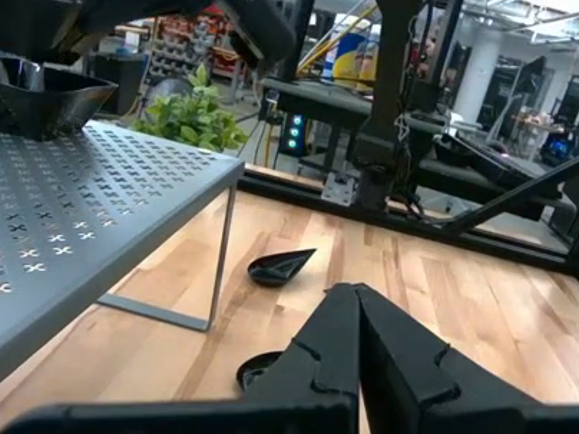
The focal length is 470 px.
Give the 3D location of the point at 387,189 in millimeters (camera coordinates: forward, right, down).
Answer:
(749, 161, -44)

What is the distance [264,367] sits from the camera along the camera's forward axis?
36.6cm

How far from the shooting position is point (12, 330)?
0.134 m

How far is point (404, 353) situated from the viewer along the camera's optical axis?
7.2 centimetres

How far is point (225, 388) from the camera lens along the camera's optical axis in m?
0.350

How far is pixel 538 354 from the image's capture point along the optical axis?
1.566 feet

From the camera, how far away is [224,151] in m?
0.657

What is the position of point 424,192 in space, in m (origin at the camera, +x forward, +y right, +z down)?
(1.008, 0.300, -0.054)

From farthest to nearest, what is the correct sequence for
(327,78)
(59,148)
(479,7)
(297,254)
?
(479,7)
(327,78)
(297,254)
(59,148)

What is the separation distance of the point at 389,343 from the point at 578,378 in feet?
1.598

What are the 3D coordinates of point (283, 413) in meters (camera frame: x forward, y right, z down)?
(0.036, 0.000, 0.015)

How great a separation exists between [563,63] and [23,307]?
4067 millimetres

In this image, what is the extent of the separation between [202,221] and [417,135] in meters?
0.637

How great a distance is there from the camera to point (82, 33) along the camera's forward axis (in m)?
0.297

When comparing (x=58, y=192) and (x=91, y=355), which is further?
(x=91, y=355)

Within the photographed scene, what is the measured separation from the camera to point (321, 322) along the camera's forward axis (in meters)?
0.084

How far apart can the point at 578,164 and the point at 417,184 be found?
37.1cm

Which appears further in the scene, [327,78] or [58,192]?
[327,78]

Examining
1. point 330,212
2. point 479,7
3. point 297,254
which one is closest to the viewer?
point 297,254

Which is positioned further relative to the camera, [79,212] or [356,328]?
[79,212]

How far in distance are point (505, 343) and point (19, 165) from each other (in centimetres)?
47.3

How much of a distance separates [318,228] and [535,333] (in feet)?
1.033

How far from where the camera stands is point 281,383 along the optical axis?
0.205 ft
